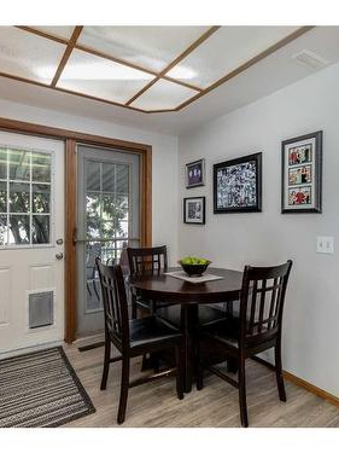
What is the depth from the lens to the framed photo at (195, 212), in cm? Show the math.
Opposite edges: (194, 196), (194, 224)
Real size across the line of sight ≈ 31.0 cm
Apparent size = 224 − 196 = 28 px
Focal length ≈ 280 px
Depth = focal length × real size ÷ apparent size = 280 × 31.0 ÷ 28 = 310.0 cm
